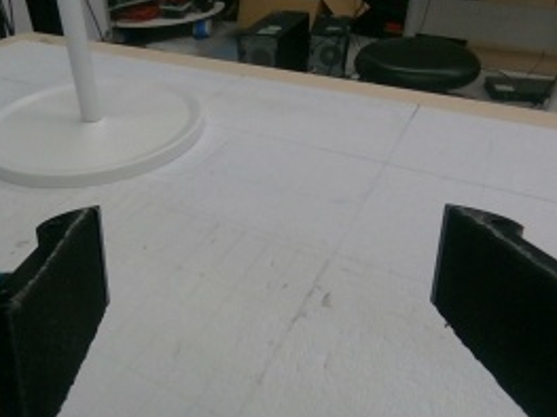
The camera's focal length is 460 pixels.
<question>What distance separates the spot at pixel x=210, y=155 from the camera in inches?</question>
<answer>15.4 inches</answer>
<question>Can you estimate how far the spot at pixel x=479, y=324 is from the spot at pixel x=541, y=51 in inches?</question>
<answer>86.7 inches</answer>
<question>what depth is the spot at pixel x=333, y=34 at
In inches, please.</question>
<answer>73.9 inches</answer>
